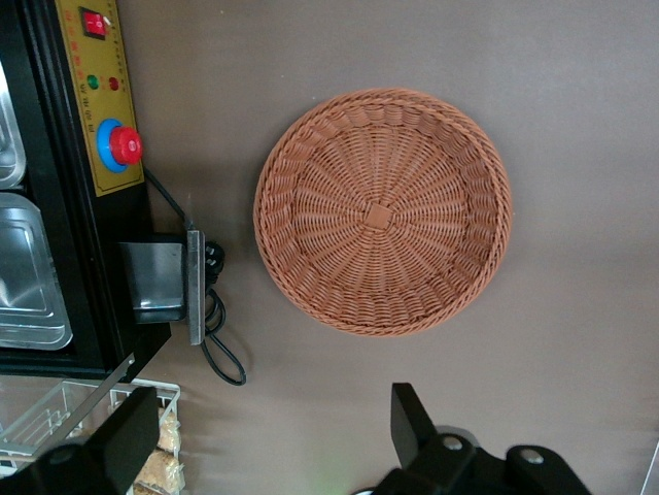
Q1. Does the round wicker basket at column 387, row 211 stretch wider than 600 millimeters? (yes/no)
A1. No.

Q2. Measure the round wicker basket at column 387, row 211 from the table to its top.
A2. 54 millimeters.

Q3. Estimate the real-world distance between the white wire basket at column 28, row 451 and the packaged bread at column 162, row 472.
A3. 217 millimeters.

